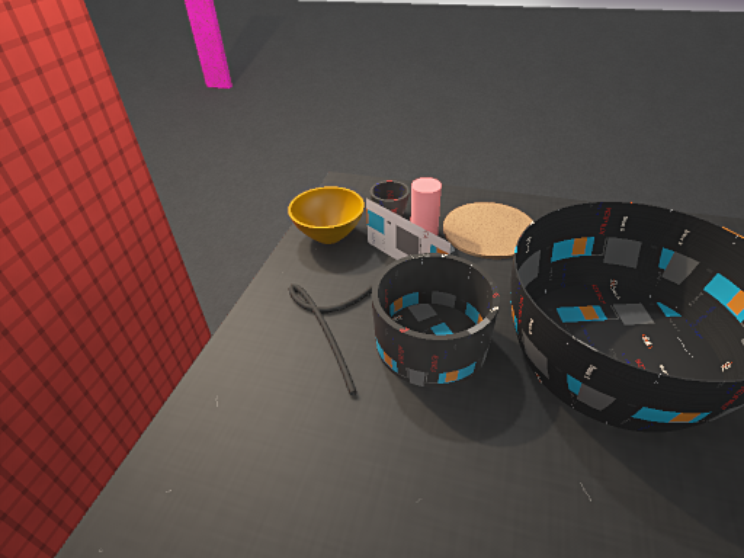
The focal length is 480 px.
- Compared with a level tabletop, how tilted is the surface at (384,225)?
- 90°
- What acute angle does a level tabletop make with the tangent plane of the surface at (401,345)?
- 89°
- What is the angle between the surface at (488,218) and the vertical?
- 90°
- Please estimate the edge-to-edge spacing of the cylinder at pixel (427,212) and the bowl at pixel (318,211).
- 5 cm
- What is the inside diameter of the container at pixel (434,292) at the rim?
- 9 cm
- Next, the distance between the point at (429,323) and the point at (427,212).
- 13 cm
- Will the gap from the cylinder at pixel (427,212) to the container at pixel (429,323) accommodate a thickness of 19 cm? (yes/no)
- no
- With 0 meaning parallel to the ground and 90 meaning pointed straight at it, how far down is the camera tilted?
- 41°
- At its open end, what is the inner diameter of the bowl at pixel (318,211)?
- 8 cm
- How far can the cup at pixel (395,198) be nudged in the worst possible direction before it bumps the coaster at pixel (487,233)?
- 5 cm
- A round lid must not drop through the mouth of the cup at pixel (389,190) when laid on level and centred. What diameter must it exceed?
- 4 cm
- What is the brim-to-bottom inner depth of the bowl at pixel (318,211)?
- 4 cm
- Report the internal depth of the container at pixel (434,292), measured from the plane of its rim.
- 5 cm
